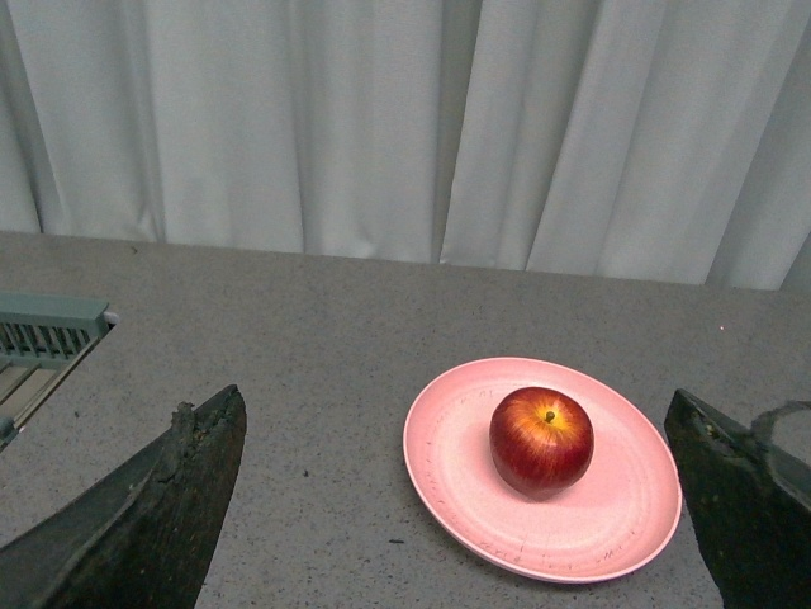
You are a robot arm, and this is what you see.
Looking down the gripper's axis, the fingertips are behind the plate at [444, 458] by 9.0 in.
